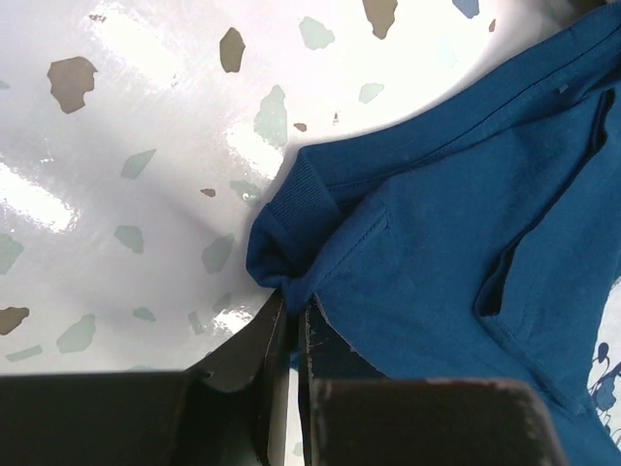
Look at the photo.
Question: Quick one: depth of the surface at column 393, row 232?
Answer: About 16.3 cm

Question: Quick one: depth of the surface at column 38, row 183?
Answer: About 11.8 cm

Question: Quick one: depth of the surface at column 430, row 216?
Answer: About 16.9 cm

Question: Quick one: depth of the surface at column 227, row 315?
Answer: About 15.3 cm

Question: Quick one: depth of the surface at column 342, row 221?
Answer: About 15.5 cm

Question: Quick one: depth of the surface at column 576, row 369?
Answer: About 21.8 cm

